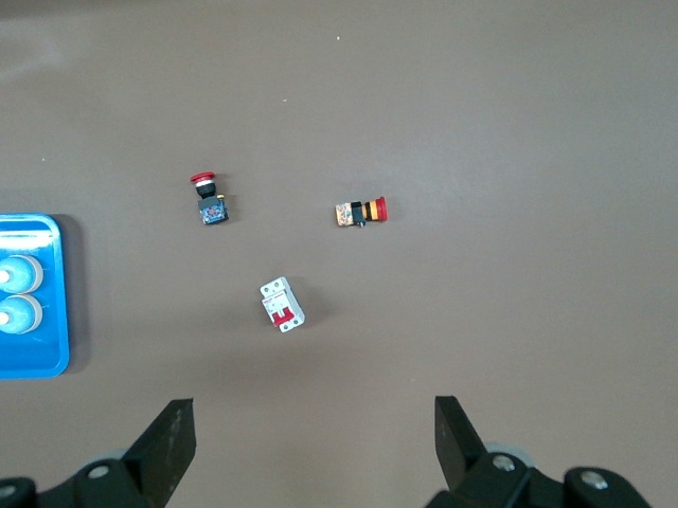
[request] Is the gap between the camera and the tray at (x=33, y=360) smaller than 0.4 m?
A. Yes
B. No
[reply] B. No
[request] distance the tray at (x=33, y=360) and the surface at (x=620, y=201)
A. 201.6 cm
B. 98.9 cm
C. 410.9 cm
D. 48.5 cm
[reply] B. 98.9 cm
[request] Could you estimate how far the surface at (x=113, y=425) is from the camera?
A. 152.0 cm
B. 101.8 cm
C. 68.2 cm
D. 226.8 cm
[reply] C. 68.2 cm
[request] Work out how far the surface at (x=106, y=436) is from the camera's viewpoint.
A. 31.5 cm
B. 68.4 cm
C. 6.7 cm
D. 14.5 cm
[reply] B. 68.4 cm
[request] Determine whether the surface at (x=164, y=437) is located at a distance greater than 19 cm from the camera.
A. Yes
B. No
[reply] B. No
